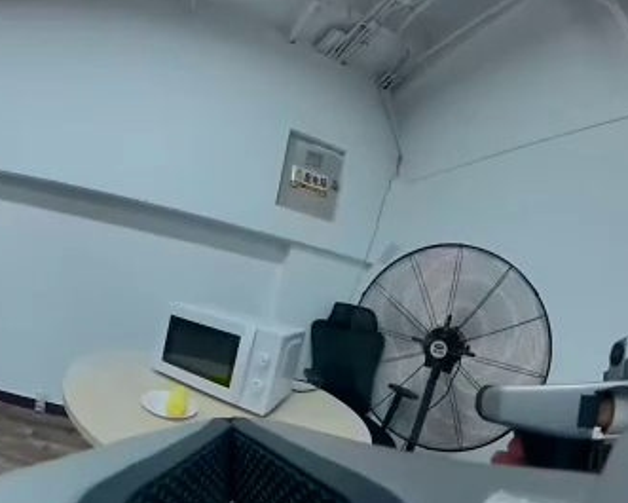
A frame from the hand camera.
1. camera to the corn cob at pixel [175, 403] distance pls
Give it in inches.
23.0 in
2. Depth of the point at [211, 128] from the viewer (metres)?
1.661 m
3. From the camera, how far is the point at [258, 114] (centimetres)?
182.6 cm
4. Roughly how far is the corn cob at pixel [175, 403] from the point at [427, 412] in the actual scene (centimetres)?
103.1 cm
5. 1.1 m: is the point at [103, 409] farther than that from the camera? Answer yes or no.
no
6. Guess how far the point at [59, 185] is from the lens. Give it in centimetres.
121.3 cm
